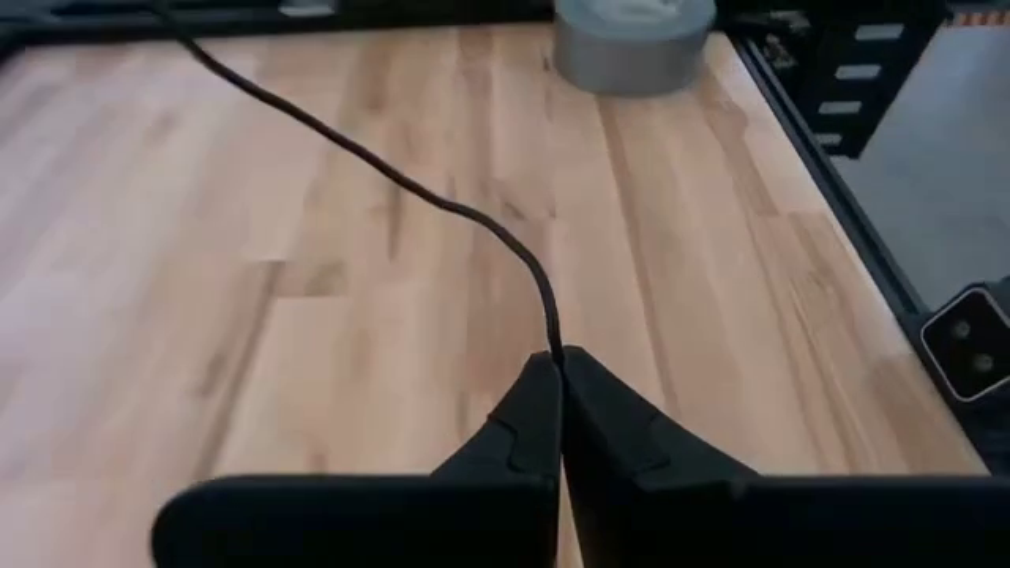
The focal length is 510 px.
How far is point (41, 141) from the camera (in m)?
0.424
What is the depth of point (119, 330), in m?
0.300
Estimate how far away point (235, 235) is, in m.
0.346
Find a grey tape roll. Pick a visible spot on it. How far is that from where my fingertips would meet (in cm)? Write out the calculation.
Where the fingertips would meet: at (556, 378), depth: about 11.0 cm
Grey tape roll: at (628, 41), depth: about 40.3 cm
Ahead = object depth - fingertip depth = 40.3 - 11.0 = 29.3 cm
Right of the fingertips: about 8.5 cm
Down from the fingertips: about -21.5 cm
Straight-line distance = sqrt(ahead^2 + right^2 + down^2) = sqrt(29.3^2 + 8.5^2 + (-21.5)^2) = 37.3 cm
